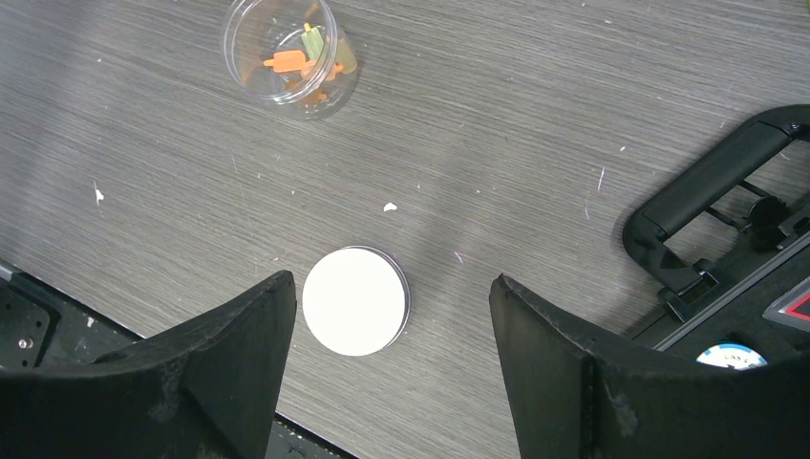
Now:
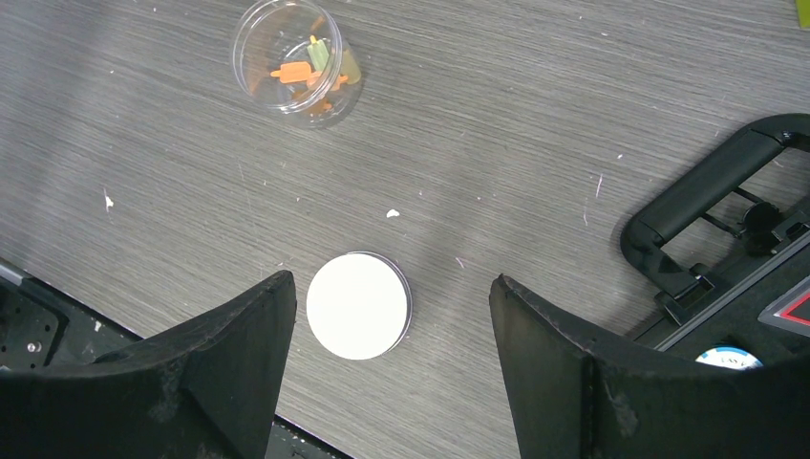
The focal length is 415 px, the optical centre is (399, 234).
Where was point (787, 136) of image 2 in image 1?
[795, 127]
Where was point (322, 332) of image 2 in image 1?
[317, 327]
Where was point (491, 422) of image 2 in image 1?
[490, 418]
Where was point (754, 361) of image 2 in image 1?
[757, 358]
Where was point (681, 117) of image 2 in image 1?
[686, 108]
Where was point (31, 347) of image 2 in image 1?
[22, 343]
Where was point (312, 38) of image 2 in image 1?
[306, 26]
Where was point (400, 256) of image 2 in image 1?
[398, 251]
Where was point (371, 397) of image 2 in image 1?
[368, 393]
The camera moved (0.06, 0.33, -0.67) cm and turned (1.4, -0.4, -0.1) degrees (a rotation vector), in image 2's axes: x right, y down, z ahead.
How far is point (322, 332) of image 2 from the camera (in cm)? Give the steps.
Match in image 1: (317, 327)
Lens distortion: small
Without the rotation = (317, 327) rotated by (-1.4, 0.4, 0.1) degrees = (319, 337)
Shift in y = 337 − 332 = 5 px, too small to triangulate
Estimated depth ≈ 32.4 cm
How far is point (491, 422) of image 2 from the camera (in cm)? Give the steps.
Match in image 1: (490, 418)
Lens distortion: small
Without the rotation = (490, 418) rotated by (-1.4, 0.4, 0.1) degrees = (494, 431)
Shift in y = 431 − 422 = 9 px, too small to triangulate
Estimated depth ≈ 30.3 cm
